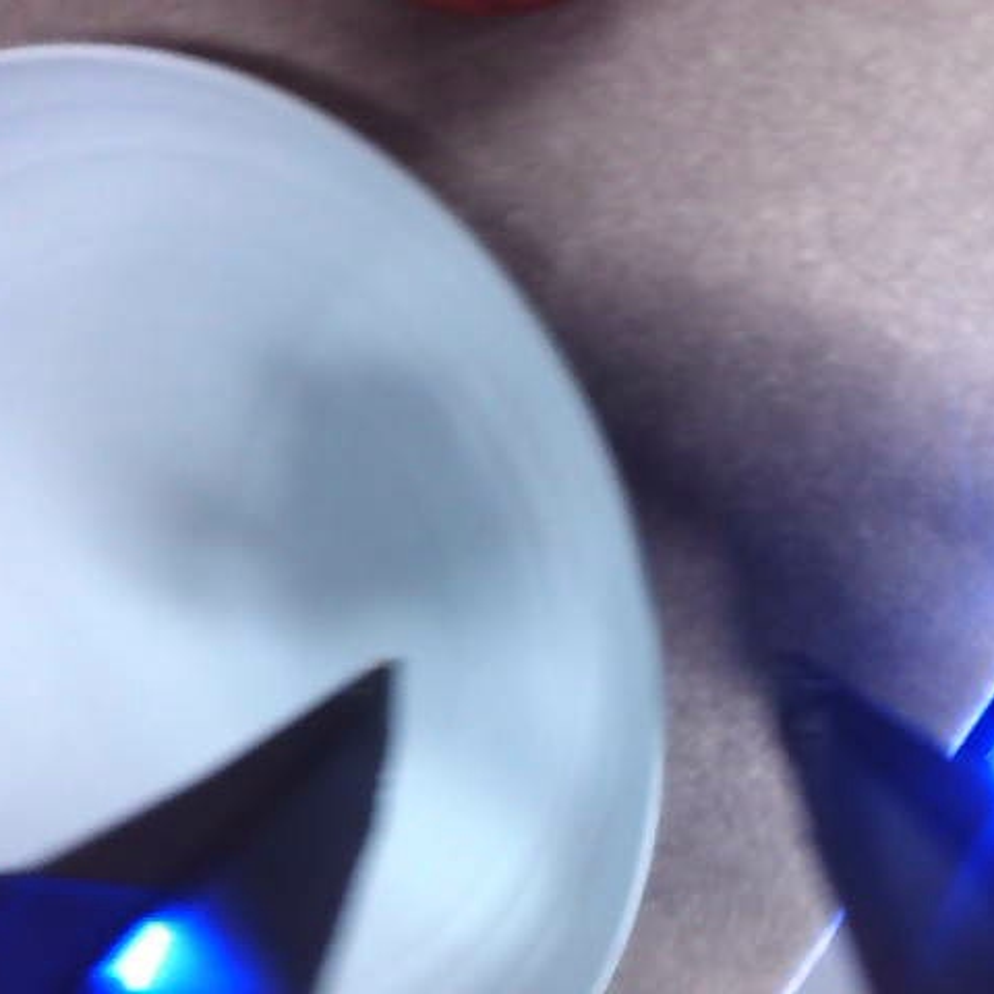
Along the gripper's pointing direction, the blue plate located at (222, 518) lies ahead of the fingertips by 4.3 cm.
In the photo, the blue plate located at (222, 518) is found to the left of the gripper.
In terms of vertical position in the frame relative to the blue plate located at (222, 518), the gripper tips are further down.
